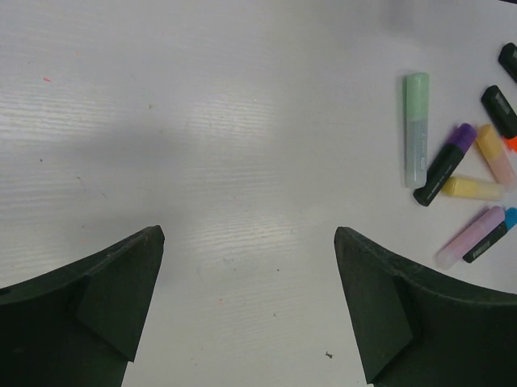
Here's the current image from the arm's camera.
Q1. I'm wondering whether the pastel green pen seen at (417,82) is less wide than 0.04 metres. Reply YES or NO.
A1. YES

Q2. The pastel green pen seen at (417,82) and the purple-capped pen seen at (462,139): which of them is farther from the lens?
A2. the purple-capped pen

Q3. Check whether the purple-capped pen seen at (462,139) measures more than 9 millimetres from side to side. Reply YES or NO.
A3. YES

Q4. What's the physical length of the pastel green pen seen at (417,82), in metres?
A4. approximately 0.12 metres

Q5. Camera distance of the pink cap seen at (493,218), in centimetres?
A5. approximately 40 centimetres

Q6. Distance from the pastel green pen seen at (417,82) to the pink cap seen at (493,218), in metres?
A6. approximately 0.22 metres

